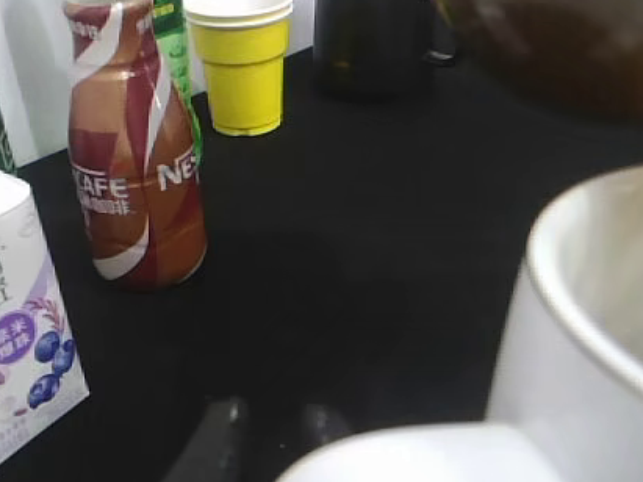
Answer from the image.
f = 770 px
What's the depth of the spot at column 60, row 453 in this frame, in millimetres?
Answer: 268
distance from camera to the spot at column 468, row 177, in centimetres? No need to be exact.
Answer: 44
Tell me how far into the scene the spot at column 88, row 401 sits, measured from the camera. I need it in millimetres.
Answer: 290
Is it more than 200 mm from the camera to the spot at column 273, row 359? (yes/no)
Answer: yes
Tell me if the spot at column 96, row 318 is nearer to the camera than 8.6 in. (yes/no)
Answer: no
